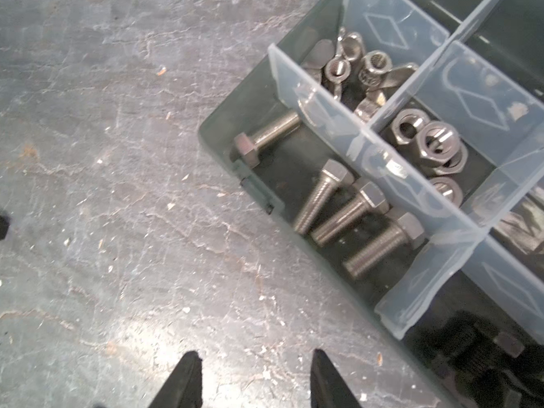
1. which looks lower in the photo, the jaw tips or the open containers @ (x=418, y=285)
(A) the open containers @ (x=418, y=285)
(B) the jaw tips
B
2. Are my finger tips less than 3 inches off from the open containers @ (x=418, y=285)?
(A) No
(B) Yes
A
